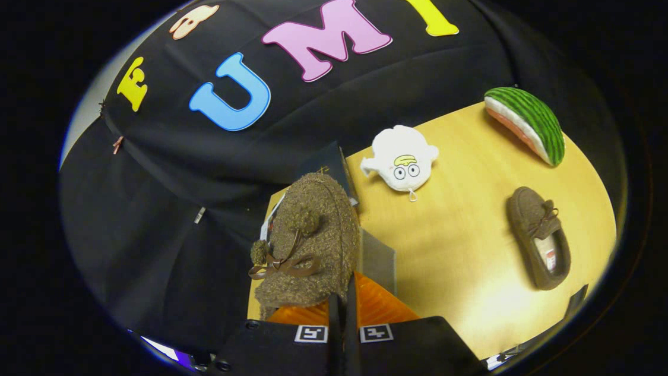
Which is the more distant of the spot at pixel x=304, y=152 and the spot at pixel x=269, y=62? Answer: I'd go with the spot at pixel x=304, y=152.
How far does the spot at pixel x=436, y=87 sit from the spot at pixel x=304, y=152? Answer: Roughly 62.4 centimeters.
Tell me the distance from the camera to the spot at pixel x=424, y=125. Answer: Around 60.1 centimeters.
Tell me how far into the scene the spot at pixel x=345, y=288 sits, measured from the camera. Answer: About 10.8 centimeters from the camera.
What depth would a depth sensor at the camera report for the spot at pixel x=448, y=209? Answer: Estimated at 37.8 centimeters.
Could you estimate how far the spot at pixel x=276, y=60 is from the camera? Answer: Its depth is about 49.2 centimeters.
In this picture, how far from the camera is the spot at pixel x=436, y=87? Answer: Depth: 57.6 centimeters.
